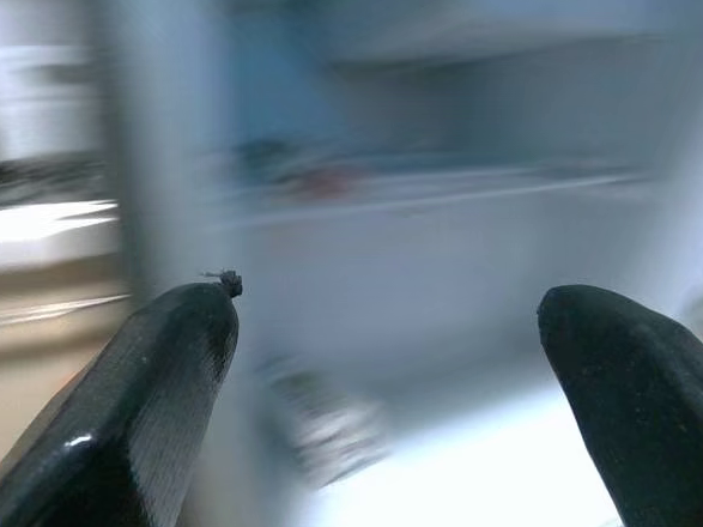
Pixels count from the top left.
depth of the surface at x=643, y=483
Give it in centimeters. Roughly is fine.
7 cm
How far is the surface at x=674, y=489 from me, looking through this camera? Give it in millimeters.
65 mm
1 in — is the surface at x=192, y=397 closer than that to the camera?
no
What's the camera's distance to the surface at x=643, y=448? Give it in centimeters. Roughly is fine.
7 cm
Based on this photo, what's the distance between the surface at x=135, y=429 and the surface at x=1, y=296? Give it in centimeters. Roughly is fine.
57 cm
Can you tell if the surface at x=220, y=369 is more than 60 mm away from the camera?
yes
